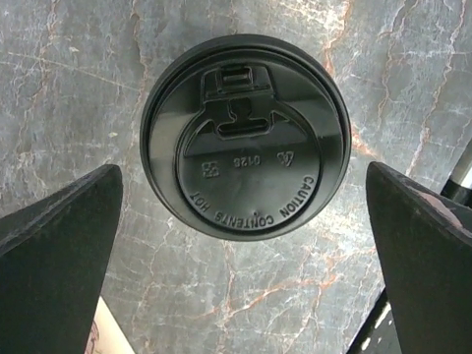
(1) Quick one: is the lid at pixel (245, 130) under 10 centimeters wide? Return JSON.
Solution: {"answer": true}
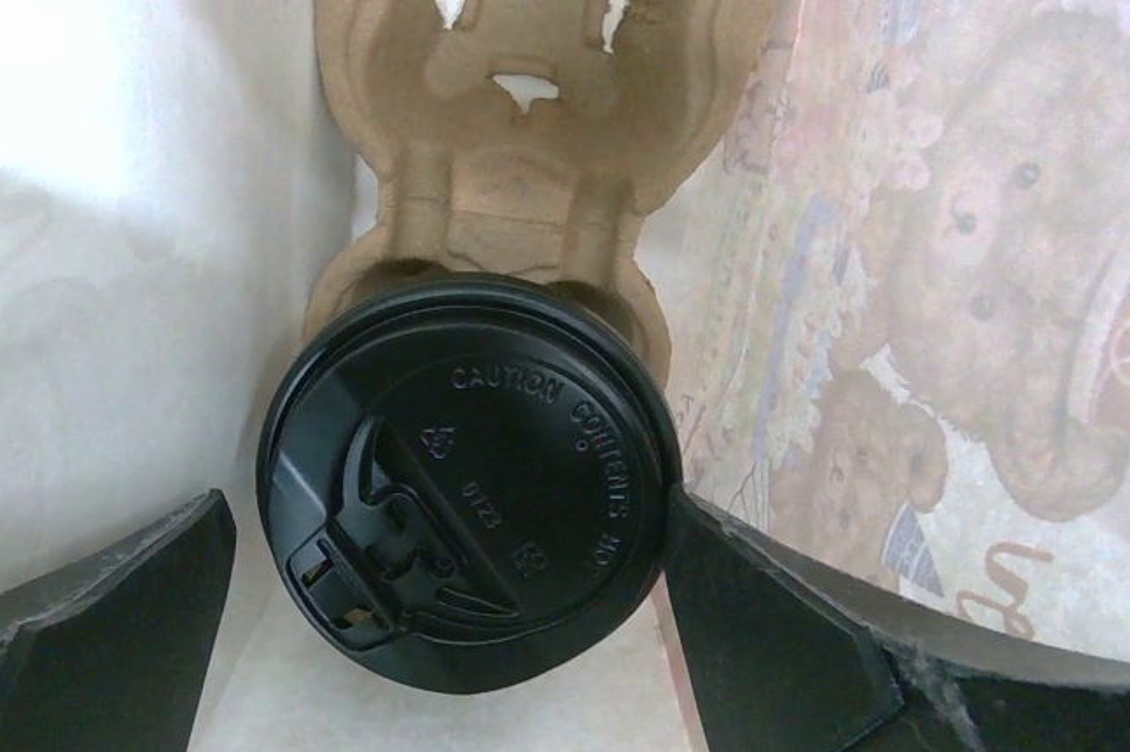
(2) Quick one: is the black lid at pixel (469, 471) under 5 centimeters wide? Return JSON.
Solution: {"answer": false}
